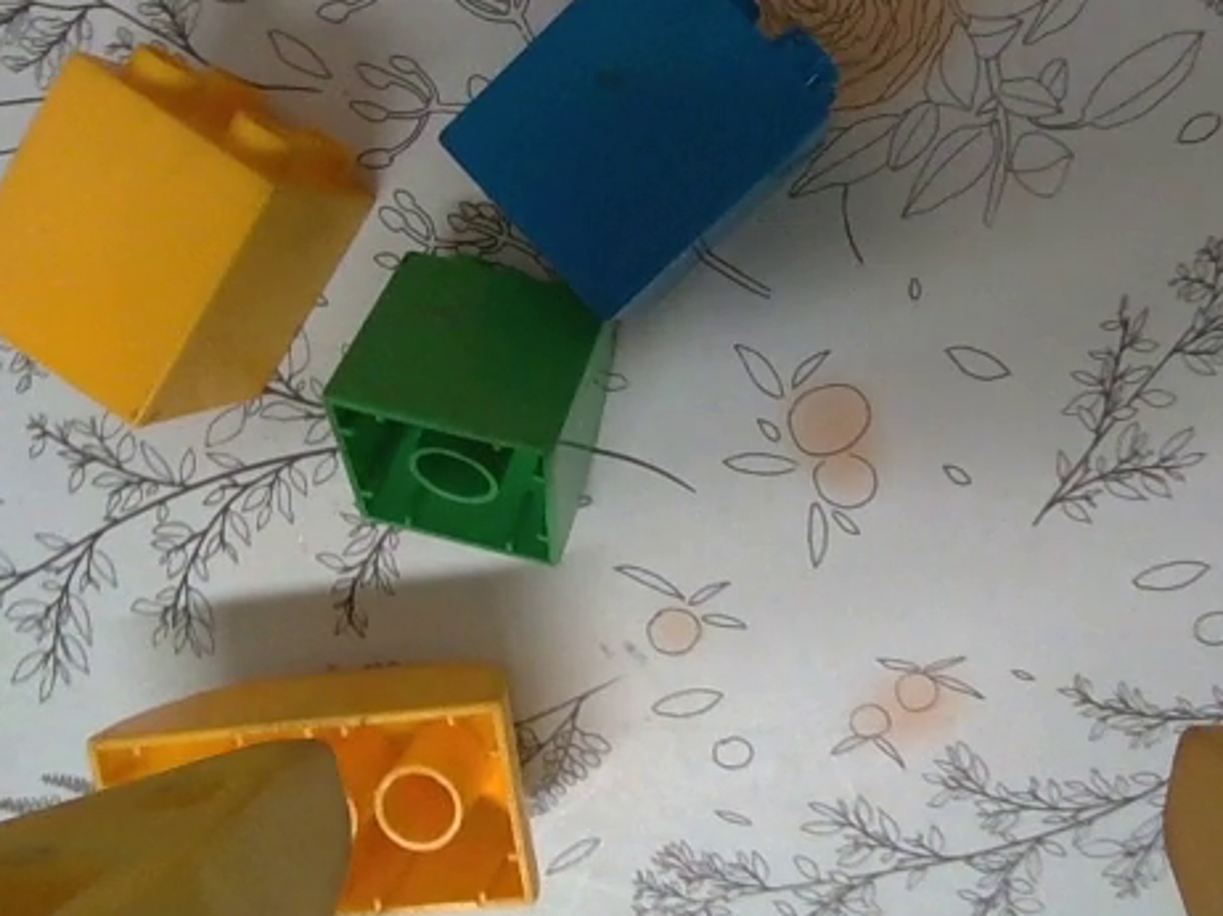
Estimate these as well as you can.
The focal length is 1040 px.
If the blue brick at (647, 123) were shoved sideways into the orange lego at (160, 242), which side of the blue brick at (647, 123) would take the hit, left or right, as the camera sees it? Left
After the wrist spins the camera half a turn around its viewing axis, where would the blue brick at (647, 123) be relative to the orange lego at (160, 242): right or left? Left
